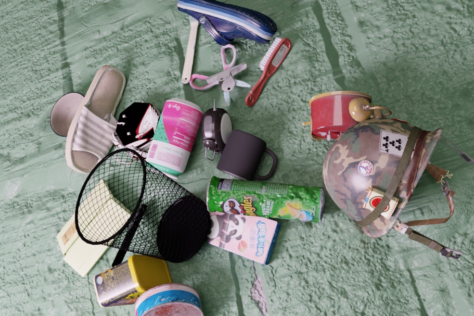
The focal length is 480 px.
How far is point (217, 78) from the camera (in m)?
1.077
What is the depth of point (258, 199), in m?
0.890
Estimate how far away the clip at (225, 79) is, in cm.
105.4
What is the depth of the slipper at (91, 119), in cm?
114.0
